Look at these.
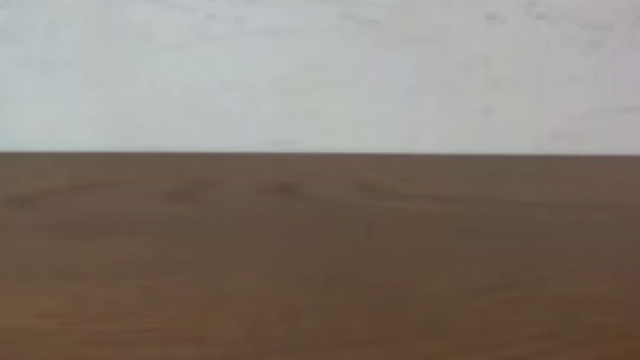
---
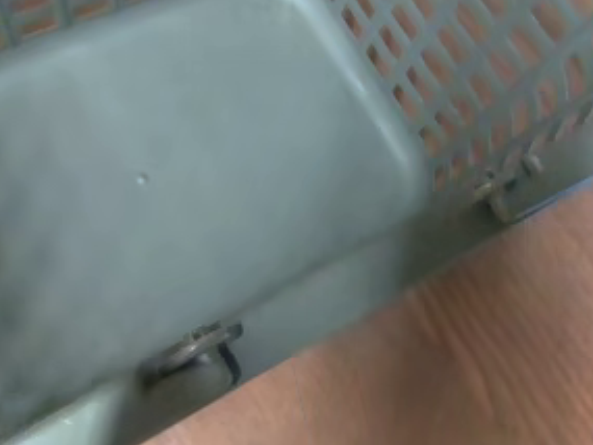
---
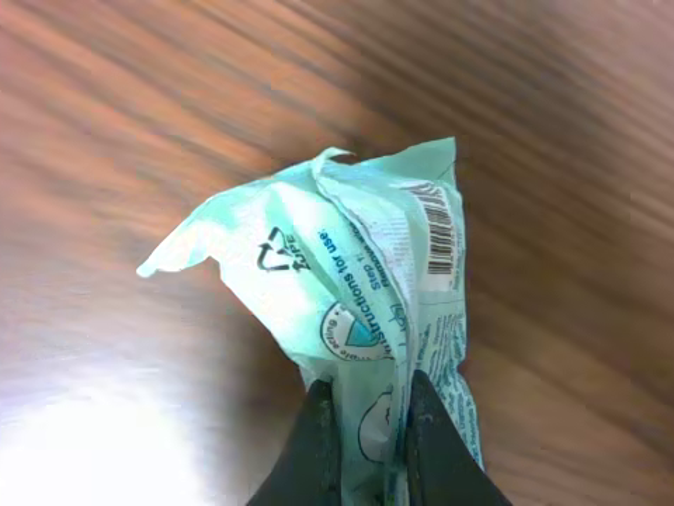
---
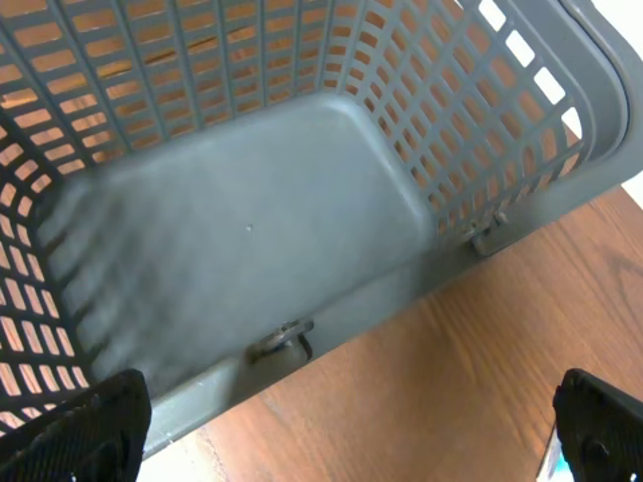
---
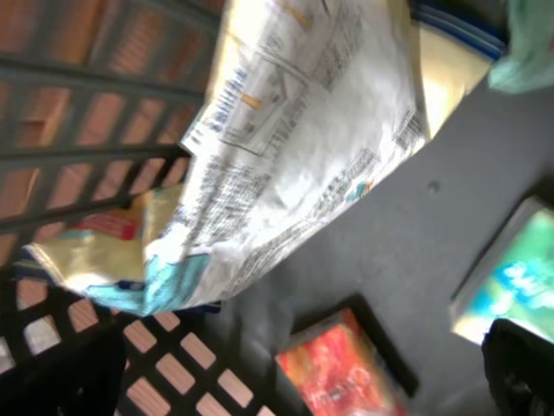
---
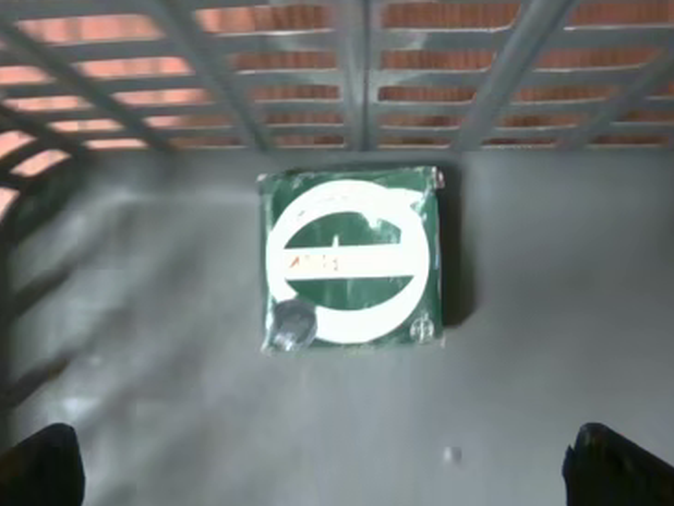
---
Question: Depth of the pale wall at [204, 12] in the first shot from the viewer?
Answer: ~55.1 cm

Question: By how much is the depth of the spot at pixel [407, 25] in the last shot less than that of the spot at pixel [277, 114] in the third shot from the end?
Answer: 37.9 cm

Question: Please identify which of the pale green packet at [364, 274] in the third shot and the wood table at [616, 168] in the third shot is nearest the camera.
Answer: The pale green packet

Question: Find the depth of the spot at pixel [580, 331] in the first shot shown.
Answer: ~42.0 cm

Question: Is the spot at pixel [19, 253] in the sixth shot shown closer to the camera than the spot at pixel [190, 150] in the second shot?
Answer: Yes

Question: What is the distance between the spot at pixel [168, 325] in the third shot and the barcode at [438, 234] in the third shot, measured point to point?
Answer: ~7.1 cm

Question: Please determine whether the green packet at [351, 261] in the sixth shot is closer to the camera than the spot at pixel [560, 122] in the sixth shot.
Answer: No

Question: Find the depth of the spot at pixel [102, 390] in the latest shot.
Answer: ~23.8 cm

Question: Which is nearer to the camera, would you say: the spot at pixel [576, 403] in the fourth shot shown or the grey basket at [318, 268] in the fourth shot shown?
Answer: The spot at pixel [576, 403] in the fourth shot shown

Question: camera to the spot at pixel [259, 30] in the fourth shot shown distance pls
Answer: ~37.7 cm

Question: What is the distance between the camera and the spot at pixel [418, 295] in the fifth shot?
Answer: ~20.8 cm

